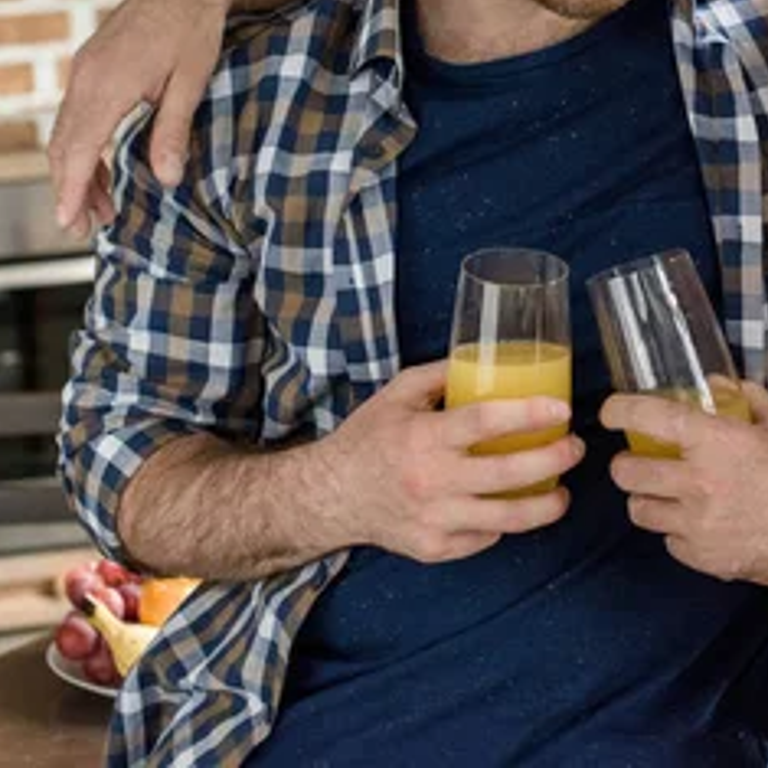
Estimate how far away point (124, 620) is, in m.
2.379
